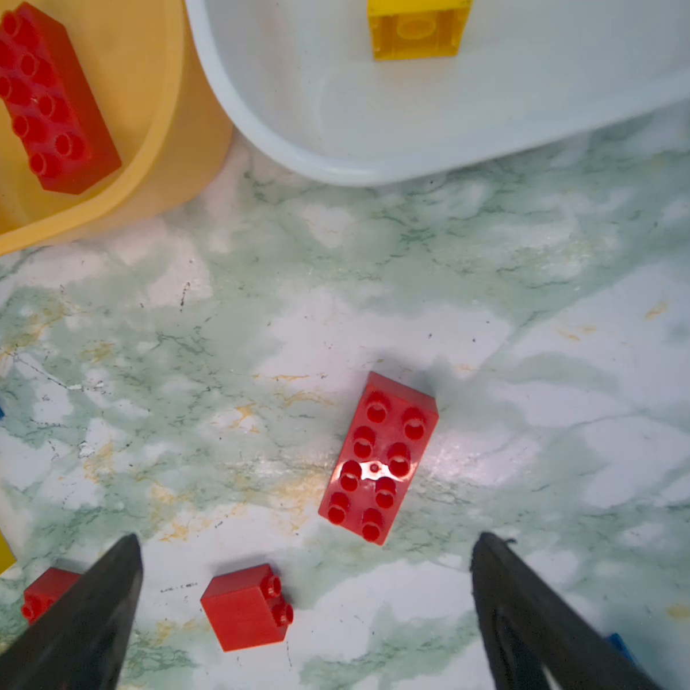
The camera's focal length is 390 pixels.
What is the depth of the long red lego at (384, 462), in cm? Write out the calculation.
Physical size ≈ 3.0 cm
Edges: (343, 445), (414, 474)
Size in pixels = √((414 - 343)² + (474 - 445)²) = 77 px
Depth = focal length · physical size / size in pixels = 390 · 3.0 / 77 = 15.2 cm
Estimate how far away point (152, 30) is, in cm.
17.1
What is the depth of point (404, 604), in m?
0.193
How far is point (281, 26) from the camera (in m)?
0.155
